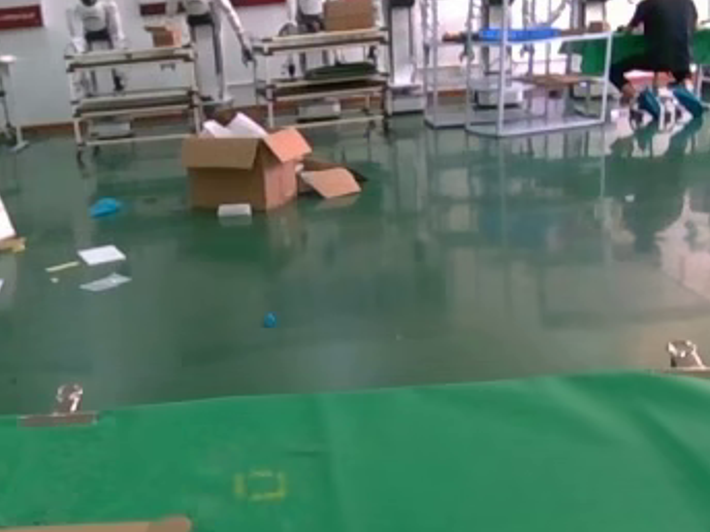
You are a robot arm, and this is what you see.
Q1. Where along the depth axis is the point at 442,147, counting from the camera, in feet? Digits only.
A1. 20.4

Q2. Estimate how far the point at 343,71 lies from the point at 405,316 in the physical scene. In feet, please. Digits only.
A2. 13.3

Q3. Distance of the point at 325,234 from camera < 21 ft? (Y/N)
A3. Y

Q4. Please tell me the depth of the point at 343,71 as seen from the camera. In feet, please. Digits only.
A4. 22.1

Q5. Distance between the point at 638,351 and the point at 162,147 please
In feet, please. Digits only.
A5. 15.3

Q6. Could you figure out which of the point at 162,147 and the point at 702,497 is farther away?
A6. point at 162,147

Q7. Measure the point at 442,147 to the point at 325,234, straight line. In feet, please. Digits only.
A7. 7.7

Q8. How far from the camera would you say the point at 638,351 is, in feet? Digits only.
A8. 9.3

